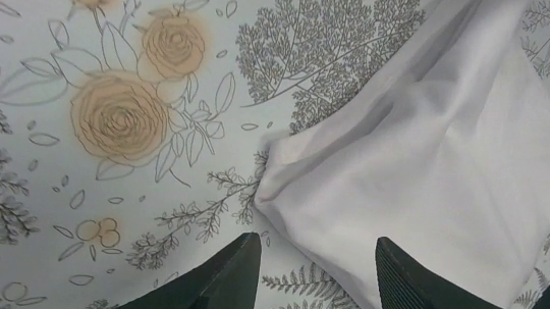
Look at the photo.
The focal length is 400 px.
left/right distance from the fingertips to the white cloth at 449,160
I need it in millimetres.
76 mm right

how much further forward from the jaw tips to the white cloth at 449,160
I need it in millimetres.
81 mm

